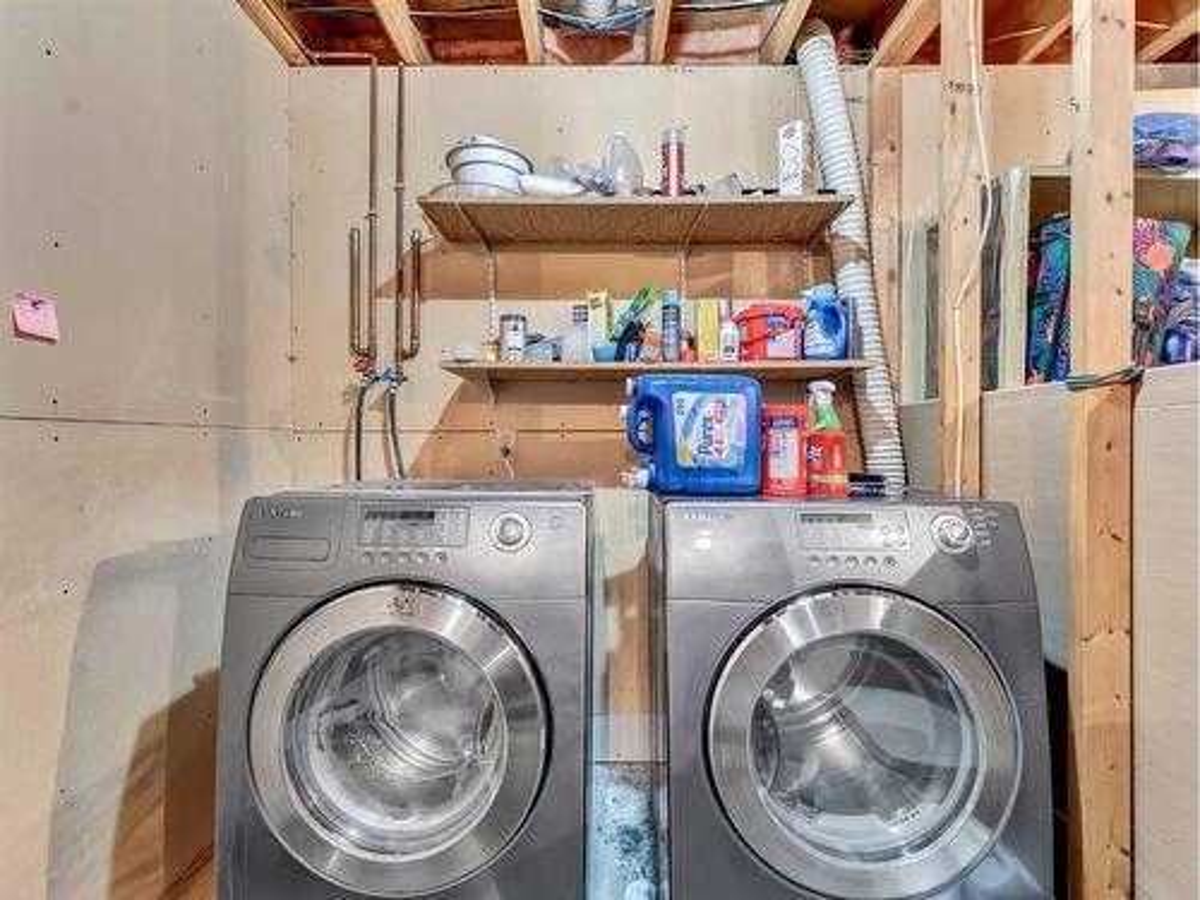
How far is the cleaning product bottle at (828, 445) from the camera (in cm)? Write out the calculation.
Endpoints: (824, 379), (829, 498)
Physical size ≈ 27.3 cm
Size in pixels = √((829 - 824)² + (498 - 379)²) = 119 px
Focal length ≈ 670 px
Distance = focal length × physical size / size in pixels = 670 × 27.3 / 119 = 153.7 cm
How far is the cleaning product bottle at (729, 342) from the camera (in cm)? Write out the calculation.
Endpoints: (729, 317), (730, 362)
Physical size ≈ 13.5 cm
Size in pixels = √((730 - 729)² + (362 - 317)²) = 45 px
Distance = focal length × physical size / size in pixels = 670 × 13.5 / 45 = 201.0 cm
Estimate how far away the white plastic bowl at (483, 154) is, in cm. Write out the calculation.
Endpoints: (444, 159), (532, 162)
Physical size ≈ 25.1 cm
Size in pixels = √((532 - 444)² + (162 - 159)²) = 88 px
Distance = focal length × physical size / size in pixels = 670 × 25.1 / 88 = 191.1 cm
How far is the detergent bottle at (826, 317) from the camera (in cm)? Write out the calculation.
Endpoints: (826, 283), (826, 360)
Physical size ≈ 22.1 cm
Size in pixels = 360 - 283 = 77 px
Distance = focal length × physical size / size in pixels = 670 × 22.1 / 77 = 192.3 cm
